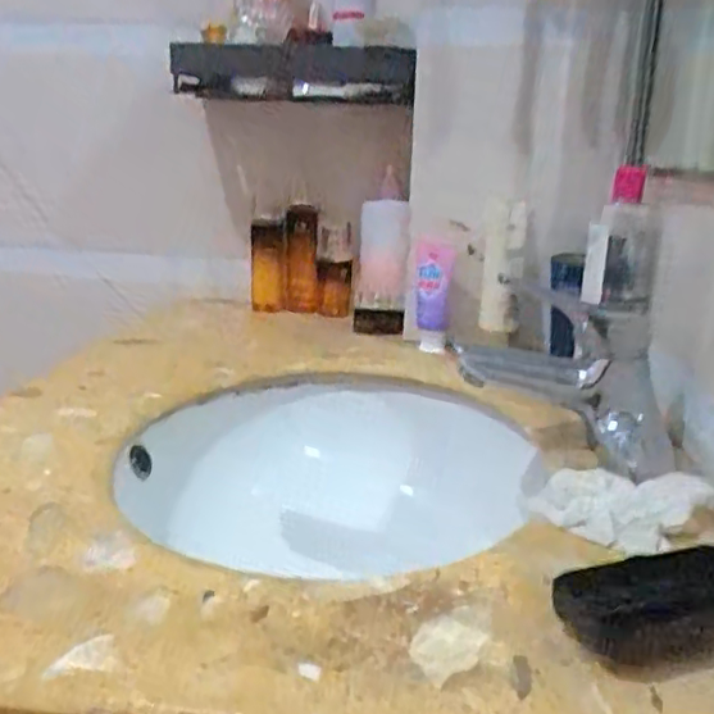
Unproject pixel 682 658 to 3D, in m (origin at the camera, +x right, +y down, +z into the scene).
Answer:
(0.150, 0.139, 0.344)

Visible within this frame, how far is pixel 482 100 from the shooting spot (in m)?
1.022

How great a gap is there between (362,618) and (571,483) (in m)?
0.184

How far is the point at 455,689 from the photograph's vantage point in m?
0.324

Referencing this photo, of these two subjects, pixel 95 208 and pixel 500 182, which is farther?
pixel 500 182

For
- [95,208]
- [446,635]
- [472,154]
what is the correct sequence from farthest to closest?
[472,154] > [95,208] > [446,635]

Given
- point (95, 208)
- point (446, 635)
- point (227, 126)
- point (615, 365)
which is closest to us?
point (446, 635)

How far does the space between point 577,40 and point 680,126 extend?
0.292 meters

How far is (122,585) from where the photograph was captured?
39.7cm

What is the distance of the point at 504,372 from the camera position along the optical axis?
1.924ft

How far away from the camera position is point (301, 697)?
31.6cm

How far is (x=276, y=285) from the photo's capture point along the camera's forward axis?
1037 millimetres

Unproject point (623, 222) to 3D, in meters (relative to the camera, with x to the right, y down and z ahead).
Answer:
(0.251, -0.127, 0.709)

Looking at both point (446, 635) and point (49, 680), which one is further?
point (446, 635)

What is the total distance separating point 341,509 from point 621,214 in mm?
395

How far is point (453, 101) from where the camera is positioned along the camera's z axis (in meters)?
1.070

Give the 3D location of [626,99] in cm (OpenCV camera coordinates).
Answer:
(33.8, -32.4, 94.7)

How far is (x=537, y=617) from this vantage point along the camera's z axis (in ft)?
1.209

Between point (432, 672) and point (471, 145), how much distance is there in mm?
971

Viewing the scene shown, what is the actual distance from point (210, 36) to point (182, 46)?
1.56 inches

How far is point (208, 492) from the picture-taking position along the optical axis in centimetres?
79.8

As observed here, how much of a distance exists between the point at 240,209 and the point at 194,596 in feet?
2.281

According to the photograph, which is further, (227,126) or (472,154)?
(472,154)
